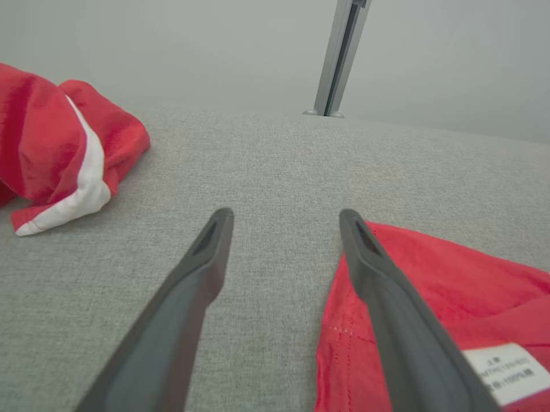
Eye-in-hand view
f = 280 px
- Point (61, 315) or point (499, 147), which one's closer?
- Point (61, 315).
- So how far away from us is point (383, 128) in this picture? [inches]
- About 15.1 inches.
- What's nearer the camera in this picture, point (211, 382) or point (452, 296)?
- Point (211, 382).
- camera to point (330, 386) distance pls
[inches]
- About 5.3 inches.
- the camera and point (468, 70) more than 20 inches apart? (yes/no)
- Yes.
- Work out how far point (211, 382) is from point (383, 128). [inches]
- About 14.2 inches.
